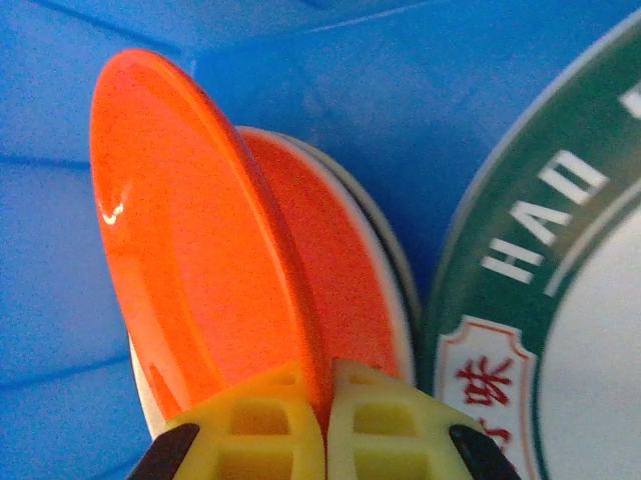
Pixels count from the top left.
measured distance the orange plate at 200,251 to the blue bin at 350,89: 8.0 cm
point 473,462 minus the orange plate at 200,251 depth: -9.2 cm
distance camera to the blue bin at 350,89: 13.9 cm
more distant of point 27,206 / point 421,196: point 27,206
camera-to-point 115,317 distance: 19.0 cm
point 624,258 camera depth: 8.0 cm
